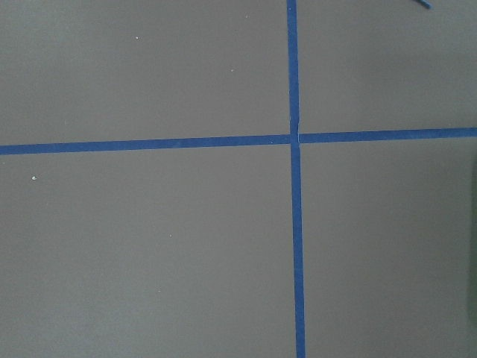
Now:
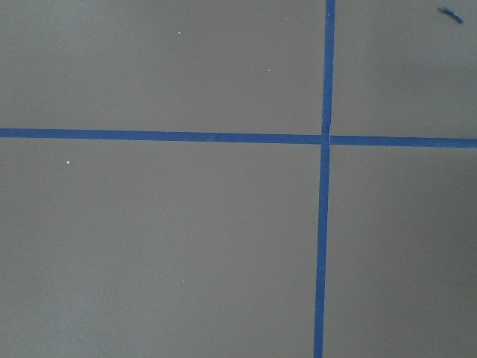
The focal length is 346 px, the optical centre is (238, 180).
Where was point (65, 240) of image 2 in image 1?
[38, 257]
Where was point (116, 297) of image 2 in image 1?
[93, 311]
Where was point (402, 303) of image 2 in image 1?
[384, 300]
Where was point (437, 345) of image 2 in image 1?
[422, 341]
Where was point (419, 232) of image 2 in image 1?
[397, 227]
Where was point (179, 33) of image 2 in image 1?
[137, 37]
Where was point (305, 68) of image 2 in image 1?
[269, 66]
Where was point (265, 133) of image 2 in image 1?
[233, 135]
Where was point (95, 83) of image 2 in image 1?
[54, 95]
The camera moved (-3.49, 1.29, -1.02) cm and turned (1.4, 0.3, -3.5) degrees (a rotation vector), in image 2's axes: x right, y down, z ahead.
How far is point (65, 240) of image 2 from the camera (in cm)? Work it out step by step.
Match in image 1: (38, 257)
Lens distortion: small
Without the rotation = (38, 257) rotated by (-1.4, -0.3, 3.5) degrees = (30, 254)
Parallax in x = 30 − 65 = -35 px
Pixels from centre = 30 − 238 = -208 px
Depth = (focal length × move right − pixels from centre × move ahead) ÷ parallax = (346 × (-3.49) − (-208) × (-1.02)) ÷ (-35) = (-1207.54 − 212.16) ÷ (-35) = -1419.7 ÷ (-35) = 40.6 cm
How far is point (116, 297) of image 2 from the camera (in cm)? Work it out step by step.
Match in image 1: (93, 311)
Lens distortion: small
Without the rotation = (93, 311) rotated by (-1.4, -0.3, 3.5) degrees = (81, 312)
Parallax in x = 81 − 116 = -35 px
Pixels from centre = 81 − 238 = -157 px
Depth = (focal length × move right − pixels from centre × move ahead) ÷ parallax = (346 × (-3.49) − (-157) × (-1.02)) ÷ (-35) = (-1207.54 − 160.14) ÷ (-35) = -1367.68 ÷ (-35) = 39.1 cm
